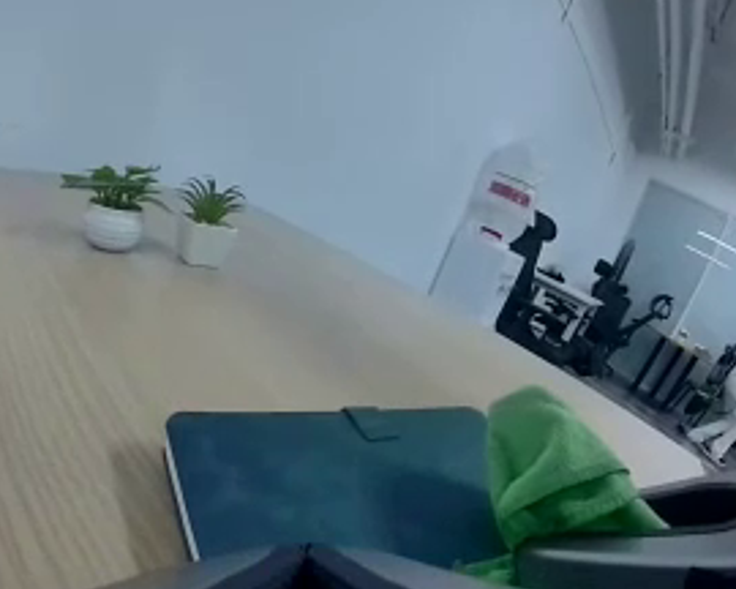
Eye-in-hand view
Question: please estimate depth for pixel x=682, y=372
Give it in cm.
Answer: About 417.1 cm from the camera.

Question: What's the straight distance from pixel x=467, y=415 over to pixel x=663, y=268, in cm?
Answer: Best guess: 554.1 cm.

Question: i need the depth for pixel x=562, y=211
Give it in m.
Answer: About 3.164 m from the camera.

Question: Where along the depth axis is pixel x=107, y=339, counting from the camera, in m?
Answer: It's 0.220 m away.

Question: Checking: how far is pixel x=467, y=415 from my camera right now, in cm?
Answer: 26.6 cm or so.

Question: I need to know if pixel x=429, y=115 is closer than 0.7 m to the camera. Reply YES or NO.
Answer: NO.

